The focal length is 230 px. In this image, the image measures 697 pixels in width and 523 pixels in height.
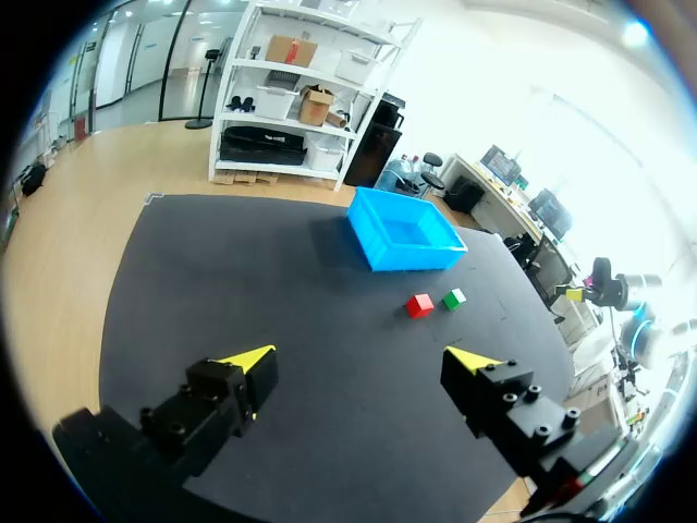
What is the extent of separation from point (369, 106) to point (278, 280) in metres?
1.723

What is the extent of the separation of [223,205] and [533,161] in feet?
11.367

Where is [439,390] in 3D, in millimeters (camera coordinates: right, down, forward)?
(121, 186, 293)

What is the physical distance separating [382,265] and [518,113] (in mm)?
3539

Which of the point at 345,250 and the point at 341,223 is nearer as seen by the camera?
the point at 345,250

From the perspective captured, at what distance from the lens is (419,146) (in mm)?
2264

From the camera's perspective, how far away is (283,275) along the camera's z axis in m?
0.325

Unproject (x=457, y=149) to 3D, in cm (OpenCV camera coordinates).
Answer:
(124.6, -146.9, 242.7)

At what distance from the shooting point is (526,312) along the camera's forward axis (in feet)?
1.865

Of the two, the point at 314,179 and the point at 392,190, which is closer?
the point at 314,179

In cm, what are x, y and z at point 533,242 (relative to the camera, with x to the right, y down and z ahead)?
(189.7, -26.3, 196.3)

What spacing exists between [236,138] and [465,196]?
276.1 centimetres

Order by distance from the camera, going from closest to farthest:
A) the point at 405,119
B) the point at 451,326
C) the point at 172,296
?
the point at 172,296 < the point at 451,326 < the point at 405,119

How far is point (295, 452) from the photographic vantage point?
0.581 feet

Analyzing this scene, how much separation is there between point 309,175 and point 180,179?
117.4 cm

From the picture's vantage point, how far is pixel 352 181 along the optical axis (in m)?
2.137

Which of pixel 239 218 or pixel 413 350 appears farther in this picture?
pixel 239 218

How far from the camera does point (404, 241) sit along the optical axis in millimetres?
505

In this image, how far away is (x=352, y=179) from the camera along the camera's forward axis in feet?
6.935

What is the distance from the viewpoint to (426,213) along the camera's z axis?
56.1 cm

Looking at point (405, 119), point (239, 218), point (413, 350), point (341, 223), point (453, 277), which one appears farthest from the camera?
point (405, 119)

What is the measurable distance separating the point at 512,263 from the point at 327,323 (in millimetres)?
808

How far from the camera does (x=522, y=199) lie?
2350 millimetres
